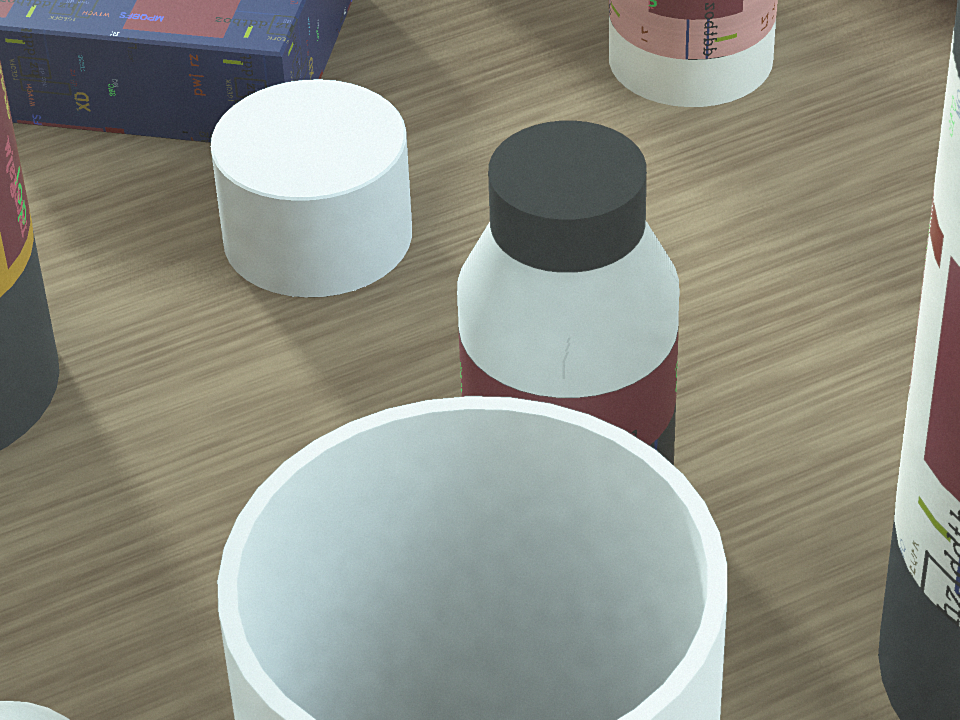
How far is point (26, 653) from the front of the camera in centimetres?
51.1

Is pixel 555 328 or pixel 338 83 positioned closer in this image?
pixel 555 328

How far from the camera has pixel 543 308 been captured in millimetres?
471

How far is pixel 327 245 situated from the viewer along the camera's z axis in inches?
22.76

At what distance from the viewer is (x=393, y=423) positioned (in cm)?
41.3

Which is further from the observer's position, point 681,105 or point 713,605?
point 681,105

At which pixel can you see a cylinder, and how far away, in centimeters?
(313, 187), 57.1 centimeters

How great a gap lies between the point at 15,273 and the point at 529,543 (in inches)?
6.14

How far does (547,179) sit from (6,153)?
124 mm

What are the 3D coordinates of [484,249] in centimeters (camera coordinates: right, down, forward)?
(0.1, -2.1, 48.0)

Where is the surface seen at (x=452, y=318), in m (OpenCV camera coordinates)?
(-0.006, -0.010, 0.582)

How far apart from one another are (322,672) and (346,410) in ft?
0.422

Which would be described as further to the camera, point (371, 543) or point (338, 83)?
point (338, 83)

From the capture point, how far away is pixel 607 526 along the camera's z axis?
0.422m

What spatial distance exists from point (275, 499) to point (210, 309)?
191mm

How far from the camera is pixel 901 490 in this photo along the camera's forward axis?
46.7cm

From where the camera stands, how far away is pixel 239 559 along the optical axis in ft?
1.281

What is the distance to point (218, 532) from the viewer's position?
0.534 m
